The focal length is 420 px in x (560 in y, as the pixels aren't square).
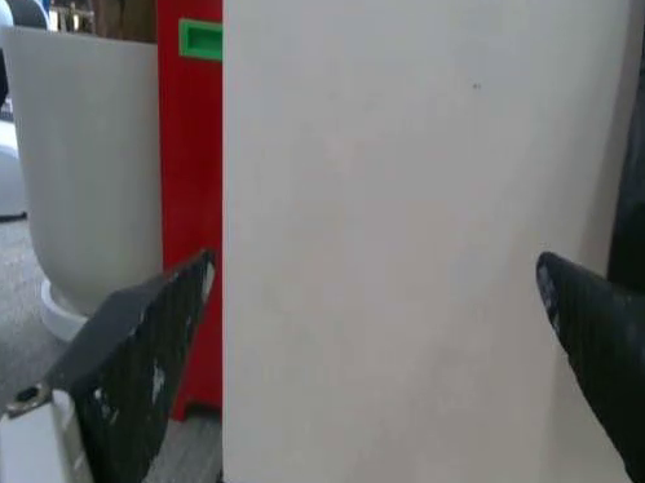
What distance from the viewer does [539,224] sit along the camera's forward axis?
431 mm

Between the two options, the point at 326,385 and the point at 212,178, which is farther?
the point at 212,178

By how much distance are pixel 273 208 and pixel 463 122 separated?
22.5 centimetres

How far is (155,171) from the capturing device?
78.2cm

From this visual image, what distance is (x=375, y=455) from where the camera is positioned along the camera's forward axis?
532 millimetres

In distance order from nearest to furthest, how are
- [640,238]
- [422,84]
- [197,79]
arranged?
[640,238]
[422,84]
[197,79]

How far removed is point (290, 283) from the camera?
1.686ft

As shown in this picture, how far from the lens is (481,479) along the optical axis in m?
0.502

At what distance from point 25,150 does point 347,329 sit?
2.209 feet

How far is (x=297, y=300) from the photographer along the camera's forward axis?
0.516 metres

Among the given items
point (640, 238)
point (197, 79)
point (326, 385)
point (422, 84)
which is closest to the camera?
point (640, 238)

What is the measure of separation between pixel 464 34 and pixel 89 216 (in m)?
0.708

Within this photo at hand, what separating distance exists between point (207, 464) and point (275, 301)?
0.349m

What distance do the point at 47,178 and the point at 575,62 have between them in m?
0.850

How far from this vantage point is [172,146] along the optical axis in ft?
2.254

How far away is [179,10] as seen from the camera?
63.4cm

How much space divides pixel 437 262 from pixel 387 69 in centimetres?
16.7

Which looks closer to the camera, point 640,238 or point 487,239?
point 640,238

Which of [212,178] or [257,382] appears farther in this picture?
[212,178]

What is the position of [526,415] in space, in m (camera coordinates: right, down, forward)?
(0.241, 0.153, 0.473)

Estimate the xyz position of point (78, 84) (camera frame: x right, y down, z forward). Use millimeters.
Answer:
(-422, -203, 748)

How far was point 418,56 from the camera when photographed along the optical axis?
1.410 feet

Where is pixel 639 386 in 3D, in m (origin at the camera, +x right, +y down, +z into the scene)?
(0.063, 0.022, 0.079)
